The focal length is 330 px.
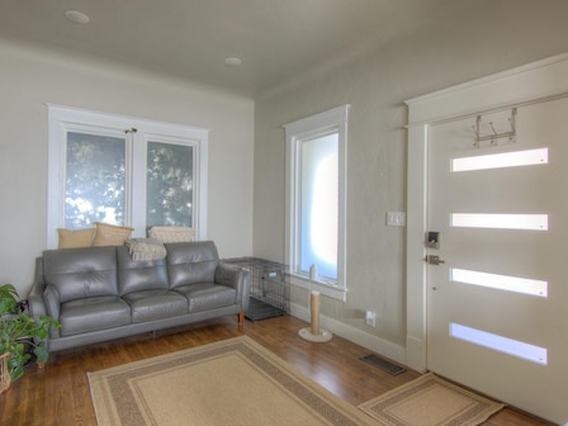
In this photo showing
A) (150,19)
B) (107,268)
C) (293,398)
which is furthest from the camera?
(107,268)

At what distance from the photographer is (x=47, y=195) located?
3.17m

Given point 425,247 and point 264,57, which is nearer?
point 425,247

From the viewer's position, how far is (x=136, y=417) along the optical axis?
6.20 ft

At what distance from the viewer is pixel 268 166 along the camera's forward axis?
4617 mm

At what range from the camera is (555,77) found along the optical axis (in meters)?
2.31

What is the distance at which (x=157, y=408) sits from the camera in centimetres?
200

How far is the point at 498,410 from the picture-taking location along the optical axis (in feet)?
7.74

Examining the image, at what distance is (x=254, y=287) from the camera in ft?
15.2

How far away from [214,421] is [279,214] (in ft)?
9.23

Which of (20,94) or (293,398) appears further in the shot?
(20,94)

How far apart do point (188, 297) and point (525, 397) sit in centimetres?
274

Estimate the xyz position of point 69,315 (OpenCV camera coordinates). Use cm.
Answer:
(-183, 87, 248)

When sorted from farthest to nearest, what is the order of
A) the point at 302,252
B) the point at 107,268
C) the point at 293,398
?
1. the point at 302,252
2. the point at 107,268
3. the point at 293,398

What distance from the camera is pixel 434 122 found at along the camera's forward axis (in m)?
2.83

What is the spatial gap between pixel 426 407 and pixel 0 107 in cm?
454

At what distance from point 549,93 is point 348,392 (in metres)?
2.35

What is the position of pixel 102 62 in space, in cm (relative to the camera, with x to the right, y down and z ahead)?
(-199, -163, 336)

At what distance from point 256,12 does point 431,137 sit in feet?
5.69

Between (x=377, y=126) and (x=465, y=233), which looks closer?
(x=465, y=233)

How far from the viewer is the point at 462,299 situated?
2.67m

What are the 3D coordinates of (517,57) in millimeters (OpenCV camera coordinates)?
(1507, -1016, 2476)

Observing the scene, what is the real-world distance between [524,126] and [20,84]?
4384mm
